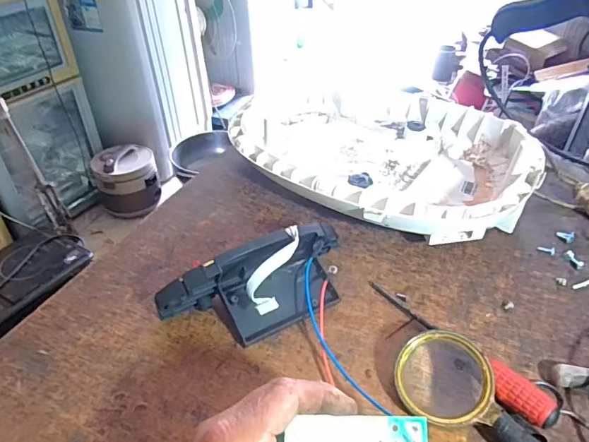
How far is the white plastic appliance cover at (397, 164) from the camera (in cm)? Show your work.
Endpoints: (243, 104), (527, 202)
True span: about 35.7 cm
Span in the image = sqrt((527 - 243)^2 + (202 - 104)^2) = 300 px
Focal length: about 470 px
Depth = focal length * true span / span in the image = 470 * 35.7 / 300 = 55.9 cm
